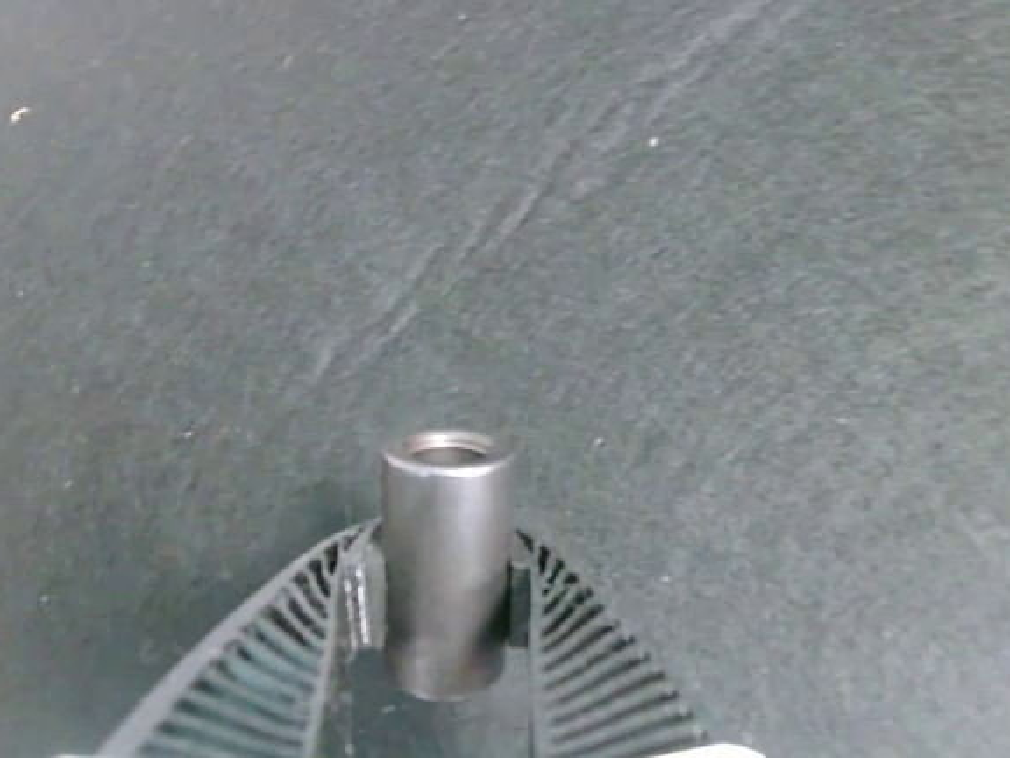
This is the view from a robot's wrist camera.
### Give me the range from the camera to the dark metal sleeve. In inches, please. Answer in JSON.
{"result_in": 5}

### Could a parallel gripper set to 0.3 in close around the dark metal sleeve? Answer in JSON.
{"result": false}

